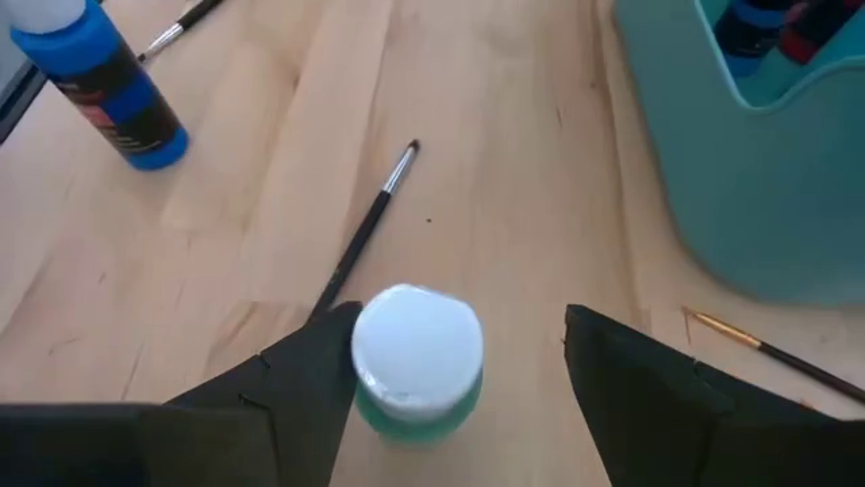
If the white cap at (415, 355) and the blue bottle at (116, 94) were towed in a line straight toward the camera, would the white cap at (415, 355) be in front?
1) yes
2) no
1)

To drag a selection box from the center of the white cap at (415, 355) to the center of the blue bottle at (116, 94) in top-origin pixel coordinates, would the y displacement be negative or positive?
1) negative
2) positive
1)

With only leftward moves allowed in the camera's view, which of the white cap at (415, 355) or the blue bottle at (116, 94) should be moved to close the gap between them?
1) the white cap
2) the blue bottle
1)

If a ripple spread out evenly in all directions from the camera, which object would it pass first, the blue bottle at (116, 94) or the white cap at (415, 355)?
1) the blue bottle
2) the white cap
2)

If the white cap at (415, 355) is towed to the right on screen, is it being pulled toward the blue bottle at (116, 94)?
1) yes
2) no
2)

